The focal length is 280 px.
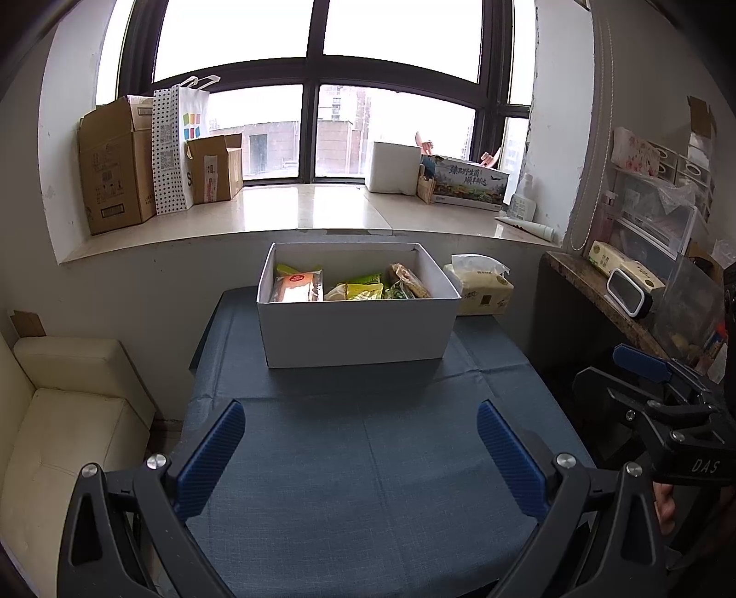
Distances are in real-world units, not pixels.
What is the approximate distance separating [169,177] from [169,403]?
28.43 inches

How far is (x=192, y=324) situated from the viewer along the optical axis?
0.614 m

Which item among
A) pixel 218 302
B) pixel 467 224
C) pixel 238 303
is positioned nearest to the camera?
pixel 238 303

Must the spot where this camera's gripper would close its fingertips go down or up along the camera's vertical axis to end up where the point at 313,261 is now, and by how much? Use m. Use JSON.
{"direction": "up", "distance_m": 0.146}

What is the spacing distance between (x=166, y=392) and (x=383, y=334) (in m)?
0.775

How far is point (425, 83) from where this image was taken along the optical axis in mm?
782

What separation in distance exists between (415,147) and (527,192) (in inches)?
15.85

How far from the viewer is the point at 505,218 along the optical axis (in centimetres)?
78.7

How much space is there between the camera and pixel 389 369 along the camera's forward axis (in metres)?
0.433

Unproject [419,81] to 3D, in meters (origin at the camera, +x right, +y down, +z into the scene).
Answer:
(0.215, -0.900, 0.774)

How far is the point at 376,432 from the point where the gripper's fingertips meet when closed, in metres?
0.239

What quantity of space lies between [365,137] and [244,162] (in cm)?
47.4

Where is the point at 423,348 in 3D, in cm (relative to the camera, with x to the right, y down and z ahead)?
(9.6, 4.7, 44.0)

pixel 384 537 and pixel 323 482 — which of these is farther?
pixel 323 482

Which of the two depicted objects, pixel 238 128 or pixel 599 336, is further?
pixel 599 336

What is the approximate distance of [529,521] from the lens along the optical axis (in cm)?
23.3

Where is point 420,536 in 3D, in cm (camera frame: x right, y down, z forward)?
(6.2, 23.3, 23.2)

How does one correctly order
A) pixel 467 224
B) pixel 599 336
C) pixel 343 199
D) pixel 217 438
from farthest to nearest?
1. pixel 599 336
2. pixel 343 199
3. pixel 467 224
4. pixel 217 438

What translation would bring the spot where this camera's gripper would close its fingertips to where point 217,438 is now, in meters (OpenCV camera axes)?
(-0.052, 0.008, -0.045)

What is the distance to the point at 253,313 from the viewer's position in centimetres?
51.8

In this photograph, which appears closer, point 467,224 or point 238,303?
point 238,303

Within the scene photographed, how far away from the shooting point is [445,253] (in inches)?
24.93

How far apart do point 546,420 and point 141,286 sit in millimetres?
869

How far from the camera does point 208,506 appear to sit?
230mm

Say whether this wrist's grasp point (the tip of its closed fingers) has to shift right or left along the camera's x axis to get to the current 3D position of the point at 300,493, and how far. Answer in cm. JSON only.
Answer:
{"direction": "left", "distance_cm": 6.9}

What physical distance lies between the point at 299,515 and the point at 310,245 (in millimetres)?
443

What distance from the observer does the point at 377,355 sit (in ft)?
1.409
